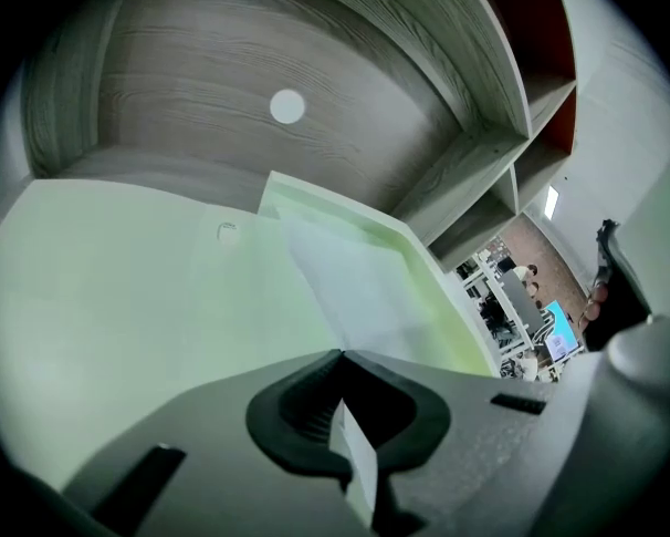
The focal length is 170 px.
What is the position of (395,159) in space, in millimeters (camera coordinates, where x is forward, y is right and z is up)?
(279, 114, 211)

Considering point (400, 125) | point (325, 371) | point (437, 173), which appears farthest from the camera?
point (437, 173)

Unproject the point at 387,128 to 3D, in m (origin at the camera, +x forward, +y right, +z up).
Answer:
(0.228, 0.087, 0.238)

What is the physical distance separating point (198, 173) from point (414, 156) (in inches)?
14.73

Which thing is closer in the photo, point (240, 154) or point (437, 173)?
point (240, 154)

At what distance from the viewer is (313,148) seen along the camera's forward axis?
23.7cm

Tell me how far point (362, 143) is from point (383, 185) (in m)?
0.10

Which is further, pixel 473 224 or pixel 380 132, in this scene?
pixel 473 224

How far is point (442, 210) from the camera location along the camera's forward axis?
0.902 ft

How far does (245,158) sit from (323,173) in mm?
131

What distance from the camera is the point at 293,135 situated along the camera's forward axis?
0.21 metres

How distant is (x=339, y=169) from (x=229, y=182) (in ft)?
0.60

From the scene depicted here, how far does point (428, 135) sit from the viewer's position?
9.55 inches

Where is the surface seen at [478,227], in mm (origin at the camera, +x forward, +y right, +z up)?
(401, 431, 127)

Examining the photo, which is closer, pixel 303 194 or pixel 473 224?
pixel 303 194

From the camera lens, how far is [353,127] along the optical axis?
221 millimetres

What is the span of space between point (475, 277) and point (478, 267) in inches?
7.08

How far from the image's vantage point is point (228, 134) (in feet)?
0.60

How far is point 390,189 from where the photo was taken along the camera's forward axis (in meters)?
0.33

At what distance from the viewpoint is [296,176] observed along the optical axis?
26.8cm

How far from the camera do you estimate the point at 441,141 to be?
252mm

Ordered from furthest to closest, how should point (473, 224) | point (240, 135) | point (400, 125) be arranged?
point (473, 224), point (400, 125), point (240, 135)

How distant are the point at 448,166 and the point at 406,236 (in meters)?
0.20
